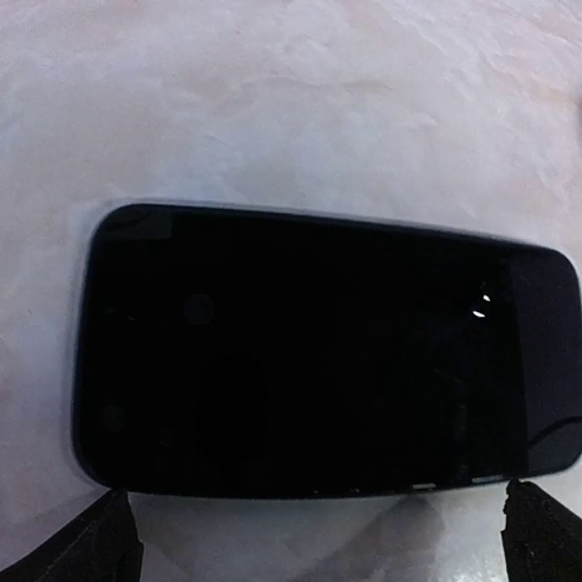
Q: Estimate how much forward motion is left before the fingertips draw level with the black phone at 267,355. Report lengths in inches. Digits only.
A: 1.2
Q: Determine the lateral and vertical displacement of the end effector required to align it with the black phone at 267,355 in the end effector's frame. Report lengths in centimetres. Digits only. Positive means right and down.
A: -1.3, -2.7
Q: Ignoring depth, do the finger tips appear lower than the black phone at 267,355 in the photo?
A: yes
